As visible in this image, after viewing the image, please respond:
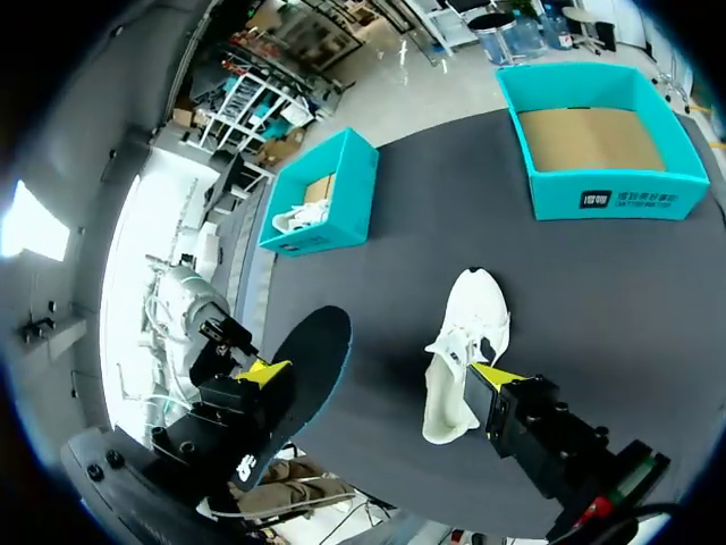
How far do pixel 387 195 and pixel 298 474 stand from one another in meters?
1.838

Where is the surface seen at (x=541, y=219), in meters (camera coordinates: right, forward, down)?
(0.288, 0.348, -0.107)

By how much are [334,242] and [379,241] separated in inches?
4.98

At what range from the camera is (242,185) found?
11.146 ft

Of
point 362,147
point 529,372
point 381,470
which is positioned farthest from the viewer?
point 362,147

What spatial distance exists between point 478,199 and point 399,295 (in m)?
0.261

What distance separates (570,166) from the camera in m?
0.315

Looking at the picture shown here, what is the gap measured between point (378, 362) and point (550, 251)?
41.2 centimetres

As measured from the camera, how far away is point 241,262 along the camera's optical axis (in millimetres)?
1197

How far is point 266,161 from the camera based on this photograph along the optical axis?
10.759ft

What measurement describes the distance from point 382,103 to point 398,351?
2544 mm

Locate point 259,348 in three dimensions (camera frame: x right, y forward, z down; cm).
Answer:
(-49.5, 85.1, 27.8)

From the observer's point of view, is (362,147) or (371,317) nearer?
(371,317)

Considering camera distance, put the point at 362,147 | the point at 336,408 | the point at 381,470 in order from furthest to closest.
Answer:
the point at 362,147 → the point at 336,408 → the point at 381,470

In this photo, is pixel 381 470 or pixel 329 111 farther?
pixel 329 111

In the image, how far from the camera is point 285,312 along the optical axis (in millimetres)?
766

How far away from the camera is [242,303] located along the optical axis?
1163 millimetres

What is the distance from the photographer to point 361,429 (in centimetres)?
48.5

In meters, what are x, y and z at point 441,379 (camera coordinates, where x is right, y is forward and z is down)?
(0.089, 0.321, 0.147)

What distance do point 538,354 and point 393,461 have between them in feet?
1.236

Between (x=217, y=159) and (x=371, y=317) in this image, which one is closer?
(x=371, y=317)

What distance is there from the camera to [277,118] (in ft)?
9.847

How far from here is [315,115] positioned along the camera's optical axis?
273.8cm
